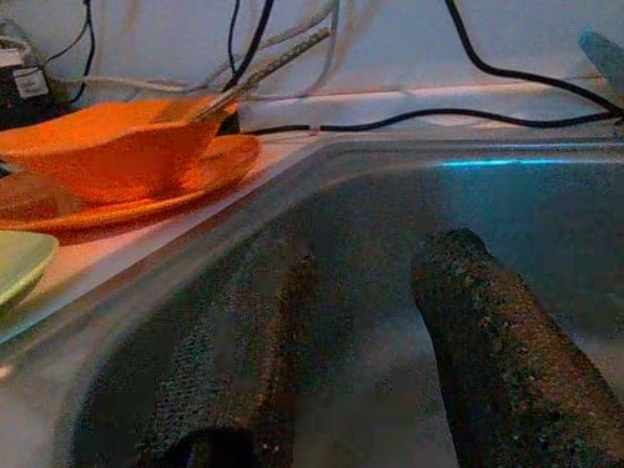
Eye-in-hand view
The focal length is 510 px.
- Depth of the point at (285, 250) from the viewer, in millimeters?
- Around 90 mm.
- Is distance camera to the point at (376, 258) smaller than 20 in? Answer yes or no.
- yes
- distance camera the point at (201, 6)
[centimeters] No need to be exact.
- Estimated at 50 cm.
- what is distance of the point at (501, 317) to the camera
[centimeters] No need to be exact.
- It's roughly 7 cm from the lens.
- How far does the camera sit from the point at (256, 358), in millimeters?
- The camera is 66 mm from the point at (256, 358).
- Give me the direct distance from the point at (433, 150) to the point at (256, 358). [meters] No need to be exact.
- Just about 0.35 m.
